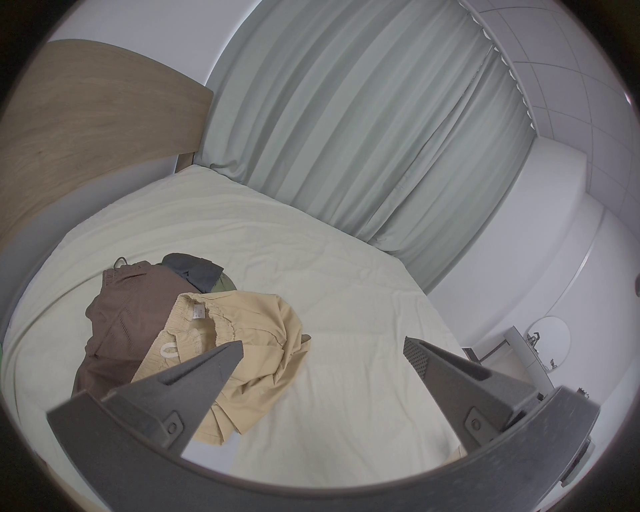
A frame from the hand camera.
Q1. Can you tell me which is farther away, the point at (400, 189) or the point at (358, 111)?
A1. It's the point at (400, 189).

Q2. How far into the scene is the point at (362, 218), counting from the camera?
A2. The point at (362, 218) sits about 1.41m away.

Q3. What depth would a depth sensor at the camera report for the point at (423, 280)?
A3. Approximately 1.91m.

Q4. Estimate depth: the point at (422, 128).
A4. Depth: 0.99m.

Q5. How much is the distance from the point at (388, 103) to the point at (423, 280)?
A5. It's about 1.86m.

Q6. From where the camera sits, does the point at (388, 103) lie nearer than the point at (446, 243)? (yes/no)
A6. yes

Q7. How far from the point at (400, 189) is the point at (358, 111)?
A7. About 0.65m apart.

